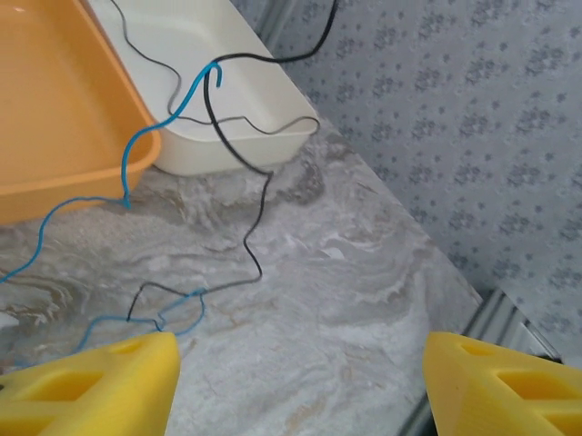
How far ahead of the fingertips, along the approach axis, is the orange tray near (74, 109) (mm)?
357 millimetres or so.
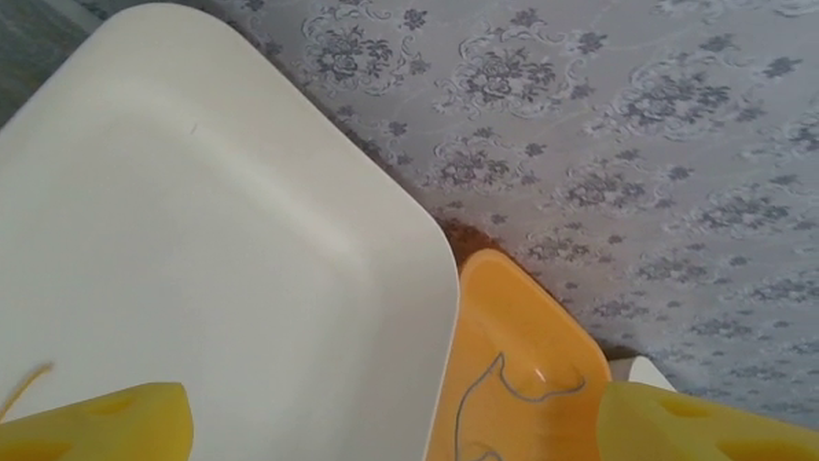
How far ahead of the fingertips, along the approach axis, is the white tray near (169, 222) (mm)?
201 millimetres or so.
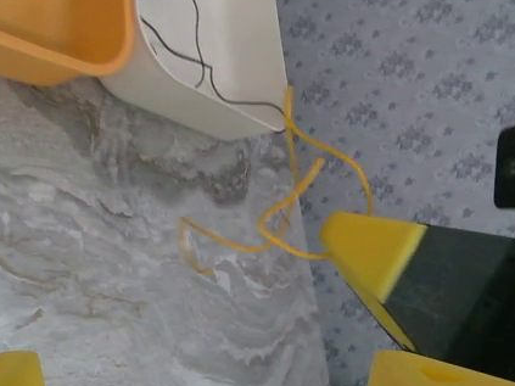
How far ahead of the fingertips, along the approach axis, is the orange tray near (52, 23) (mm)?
338 millimetres or so.
